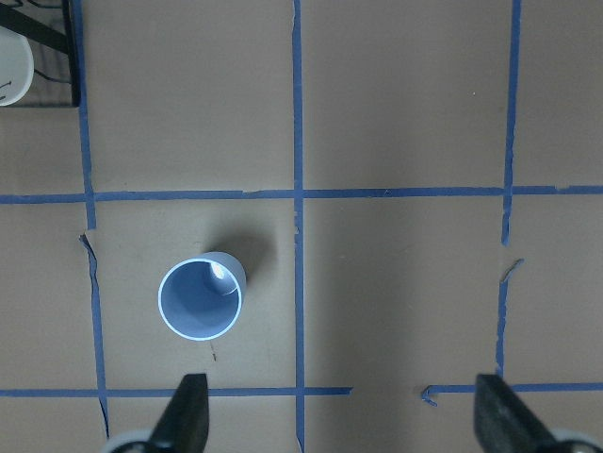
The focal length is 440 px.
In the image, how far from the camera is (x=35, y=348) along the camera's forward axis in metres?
0.524

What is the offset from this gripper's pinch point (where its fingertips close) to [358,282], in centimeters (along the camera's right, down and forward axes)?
(5.1, 0.9, 35.4)

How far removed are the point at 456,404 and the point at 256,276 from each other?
29.0cm

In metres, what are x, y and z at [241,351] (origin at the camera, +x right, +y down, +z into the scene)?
(-0.077, 0.152, 0.526)

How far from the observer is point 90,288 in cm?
51.6

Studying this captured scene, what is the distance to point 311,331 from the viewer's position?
523mm

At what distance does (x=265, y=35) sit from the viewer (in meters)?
0.481

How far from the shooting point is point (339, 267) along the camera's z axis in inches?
20.20

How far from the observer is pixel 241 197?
1.651ft

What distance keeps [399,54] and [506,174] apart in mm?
183

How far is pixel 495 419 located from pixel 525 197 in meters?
0.431

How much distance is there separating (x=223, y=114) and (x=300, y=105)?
0.087 m

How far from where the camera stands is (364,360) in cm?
52.6

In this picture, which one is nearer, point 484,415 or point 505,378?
point 484,415

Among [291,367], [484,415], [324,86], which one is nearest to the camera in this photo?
[484,415]

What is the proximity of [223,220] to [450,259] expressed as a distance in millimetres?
269

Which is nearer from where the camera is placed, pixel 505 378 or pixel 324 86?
pixel 324 86

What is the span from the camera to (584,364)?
52.7 centimetres

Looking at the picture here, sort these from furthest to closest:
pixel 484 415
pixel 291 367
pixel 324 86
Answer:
pixel 291 367 > pixel 324 86 > pixel 484 415

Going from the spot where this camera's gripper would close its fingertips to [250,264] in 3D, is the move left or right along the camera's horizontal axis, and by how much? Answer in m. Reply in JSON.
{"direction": "left", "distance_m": 0.077}

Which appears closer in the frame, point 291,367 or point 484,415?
point 484,415

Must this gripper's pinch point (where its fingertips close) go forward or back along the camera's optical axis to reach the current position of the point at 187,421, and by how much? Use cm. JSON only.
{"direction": "back", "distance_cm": 3.8}

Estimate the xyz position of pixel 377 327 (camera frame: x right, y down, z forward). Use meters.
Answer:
(0.086, 0.121, 0.521)

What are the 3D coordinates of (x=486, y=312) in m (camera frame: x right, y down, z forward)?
(0.215, 0.104, 0.519)

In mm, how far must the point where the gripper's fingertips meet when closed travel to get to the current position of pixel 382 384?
401

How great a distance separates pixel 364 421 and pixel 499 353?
0.184 metres

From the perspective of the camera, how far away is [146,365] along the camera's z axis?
20.80 inches
